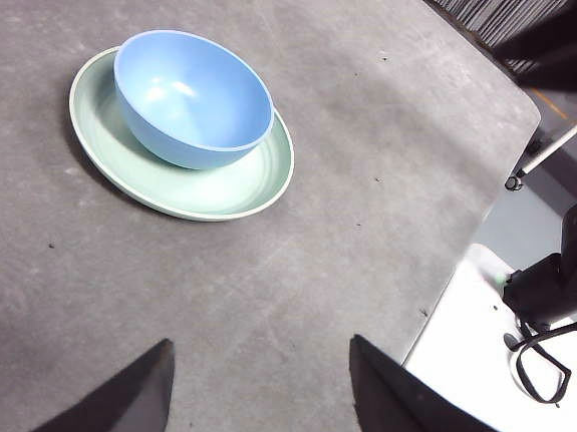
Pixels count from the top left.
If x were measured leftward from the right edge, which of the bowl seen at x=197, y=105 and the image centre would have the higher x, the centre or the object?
The object.

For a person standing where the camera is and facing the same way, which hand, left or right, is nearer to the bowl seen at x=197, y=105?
Left.

